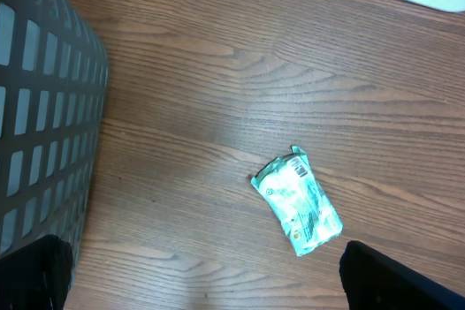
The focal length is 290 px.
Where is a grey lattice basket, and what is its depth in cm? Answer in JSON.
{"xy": [40, 92], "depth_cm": 17.3}
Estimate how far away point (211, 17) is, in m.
0.353
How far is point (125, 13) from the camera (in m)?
0.353
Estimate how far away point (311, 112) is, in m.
0.368
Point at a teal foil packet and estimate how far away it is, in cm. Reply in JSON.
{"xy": [284, 182], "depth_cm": 35.7}
